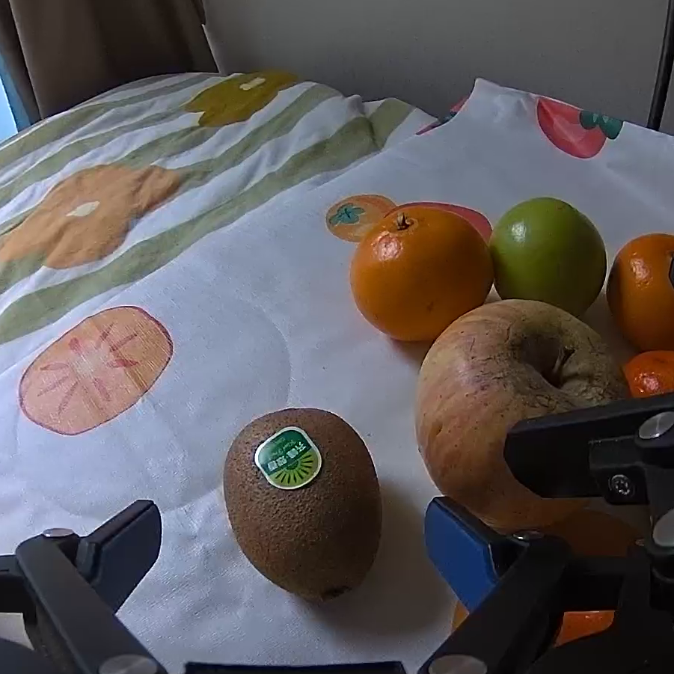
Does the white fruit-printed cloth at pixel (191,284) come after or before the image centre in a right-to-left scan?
after

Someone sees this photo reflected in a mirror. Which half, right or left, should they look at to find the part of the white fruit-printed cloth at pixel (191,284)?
right

